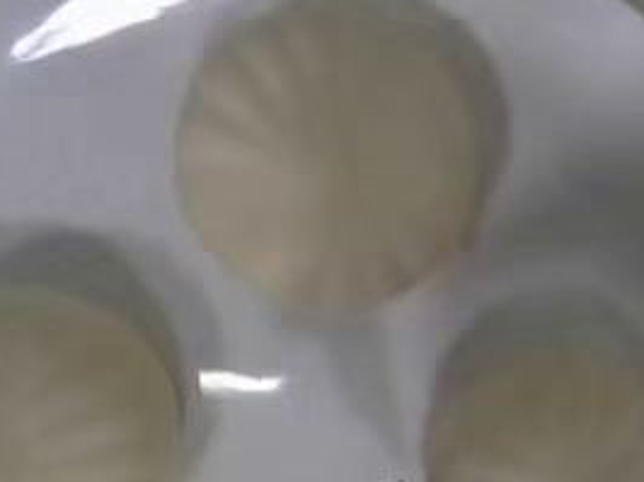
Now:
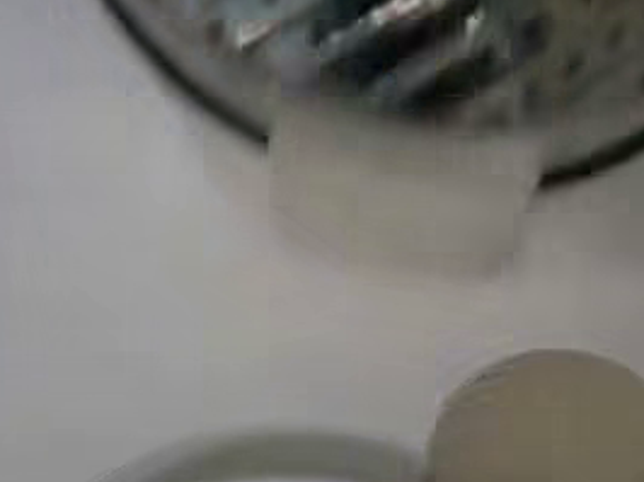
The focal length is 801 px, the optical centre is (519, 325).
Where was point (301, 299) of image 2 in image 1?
out of view
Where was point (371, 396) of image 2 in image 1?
out of view
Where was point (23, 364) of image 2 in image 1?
out of view
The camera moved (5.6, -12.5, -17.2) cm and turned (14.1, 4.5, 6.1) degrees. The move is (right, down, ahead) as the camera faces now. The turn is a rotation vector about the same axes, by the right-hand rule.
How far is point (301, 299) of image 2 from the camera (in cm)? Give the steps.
Same point in image 1: out of view, so can't triangulate
Estimated depth ≈ 43.3 cm
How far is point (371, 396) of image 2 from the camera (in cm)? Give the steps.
Same point in image 1: out of view, so can't triangulate
Estimated depth ≈ 43.1 cm
